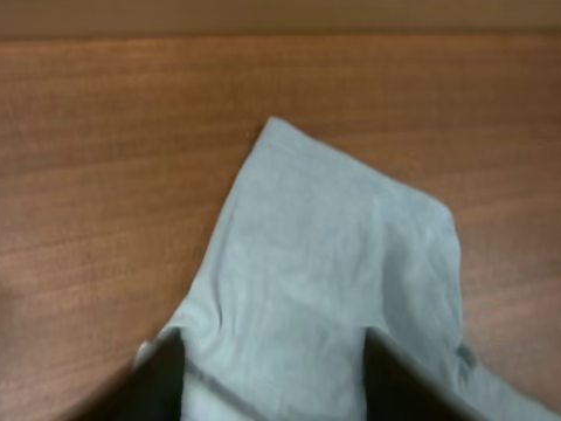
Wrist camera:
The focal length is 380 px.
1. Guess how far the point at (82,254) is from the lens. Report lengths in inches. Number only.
8.6
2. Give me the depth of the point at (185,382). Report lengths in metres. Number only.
0.208
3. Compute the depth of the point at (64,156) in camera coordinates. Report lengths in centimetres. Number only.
23.3
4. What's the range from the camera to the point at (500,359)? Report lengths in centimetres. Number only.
25.6
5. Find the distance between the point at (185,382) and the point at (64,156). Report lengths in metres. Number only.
0.155
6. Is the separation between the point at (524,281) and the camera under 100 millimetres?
no
